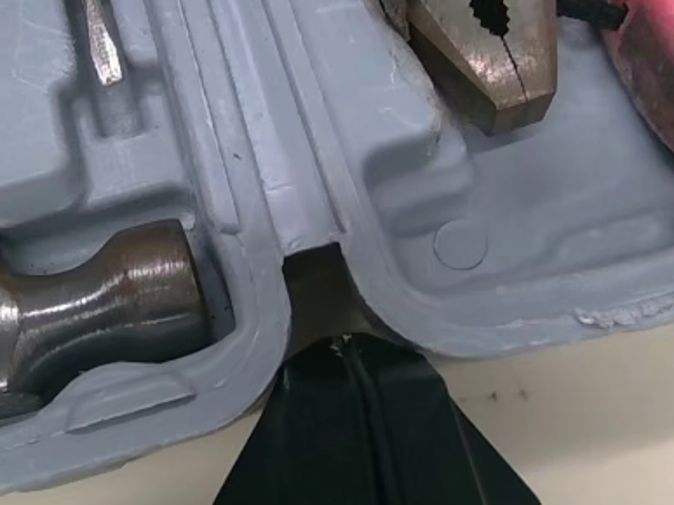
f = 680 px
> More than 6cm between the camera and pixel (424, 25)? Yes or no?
yes
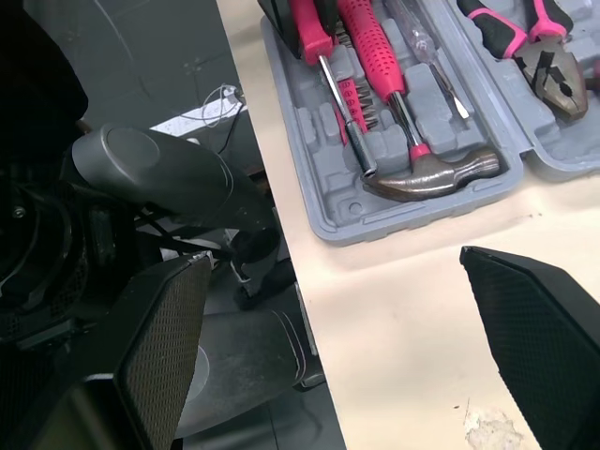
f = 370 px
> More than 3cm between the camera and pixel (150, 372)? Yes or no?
yes
